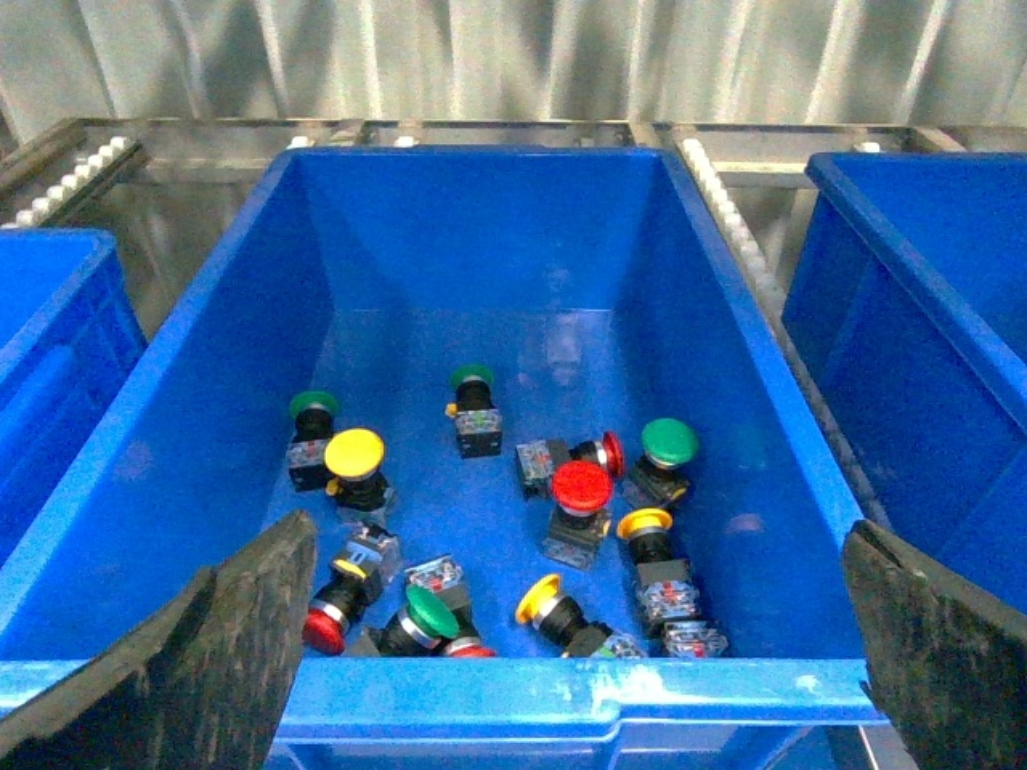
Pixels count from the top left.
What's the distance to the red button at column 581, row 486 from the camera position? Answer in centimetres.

Maybe 41.5 centimetres.

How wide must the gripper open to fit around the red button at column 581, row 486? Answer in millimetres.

40 millimetres wide.

